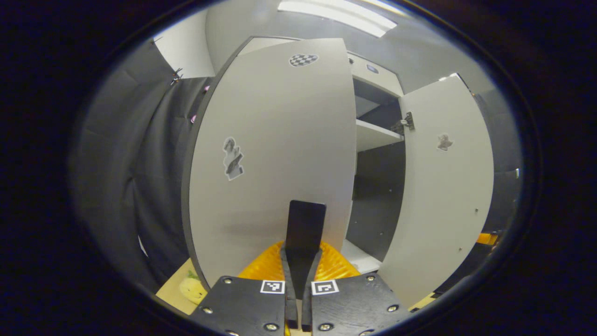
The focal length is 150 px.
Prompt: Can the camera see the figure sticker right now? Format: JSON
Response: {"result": true}

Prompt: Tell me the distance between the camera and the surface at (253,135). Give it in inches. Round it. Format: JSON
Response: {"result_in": 7}

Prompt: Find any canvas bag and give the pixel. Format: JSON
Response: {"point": null}

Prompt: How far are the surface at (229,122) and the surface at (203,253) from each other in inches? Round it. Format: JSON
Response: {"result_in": 9}

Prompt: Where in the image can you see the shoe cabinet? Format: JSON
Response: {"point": [372, 135]}

